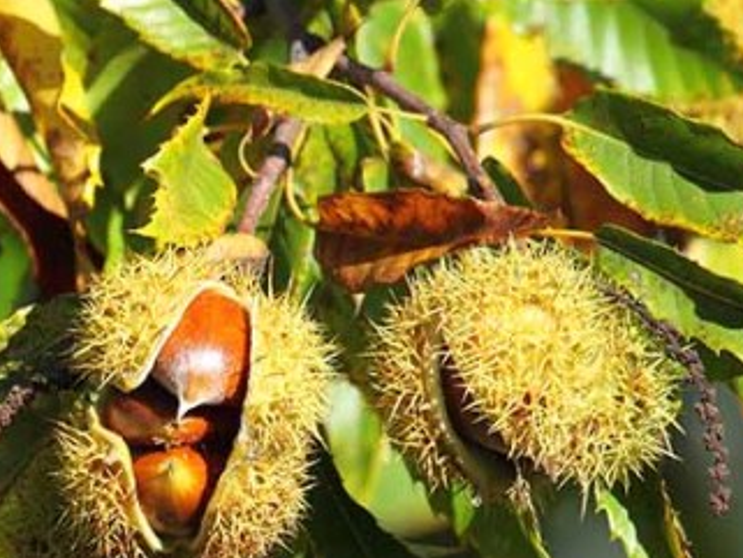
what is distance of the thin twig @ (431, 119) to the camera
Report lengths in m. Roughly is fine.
about 0.57m

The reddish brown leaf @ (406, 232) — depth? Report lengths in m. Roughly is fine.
about 0.55m

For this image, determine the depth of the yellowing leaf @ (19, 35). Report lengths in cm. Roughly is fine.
about 59cm

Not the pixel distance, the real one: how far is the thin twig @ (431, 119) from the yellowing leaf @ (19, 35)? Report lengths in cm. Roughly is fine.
about 8cm

